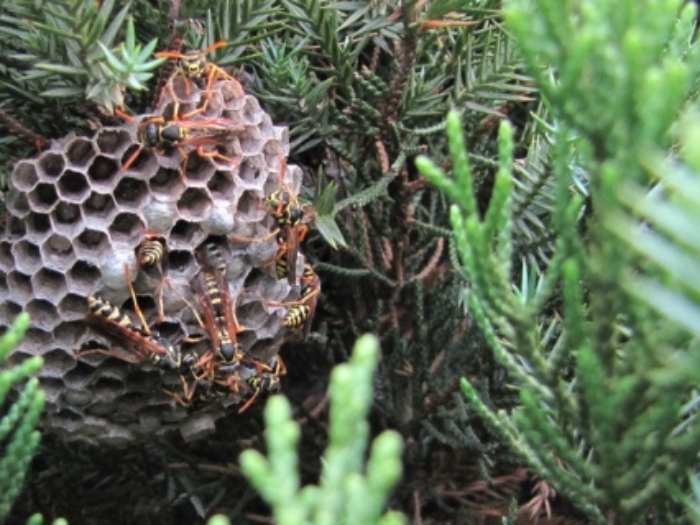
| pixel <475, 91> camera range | 21.7 cm. |
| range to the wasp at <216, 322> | 20.5 cm. |
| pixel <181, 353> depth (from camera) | 20.5 cm. |
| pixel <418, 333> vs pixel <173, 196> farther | Pixel <418, 333>. |
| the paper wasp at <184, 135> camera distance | 19.4 cm. |
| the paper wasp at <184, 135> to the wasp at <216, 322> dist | 3.5 cm. |
